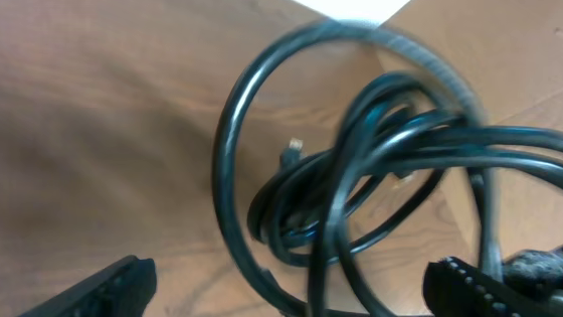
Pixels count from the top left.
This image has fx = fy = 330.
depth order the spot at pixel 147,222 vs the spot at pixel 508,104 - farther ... the spot at pixel 508,104
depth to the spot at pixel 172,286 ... 31.5 centimeters
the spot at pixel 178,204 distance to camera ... 35.6 centimeters
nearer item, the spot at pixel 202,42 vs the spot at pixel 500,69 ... the spot at pixel 202,42
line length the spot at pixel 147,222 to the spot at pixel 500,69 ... 79.3 centimeters
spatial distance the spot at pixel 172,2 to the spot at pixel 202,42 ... 7.3 centimeters
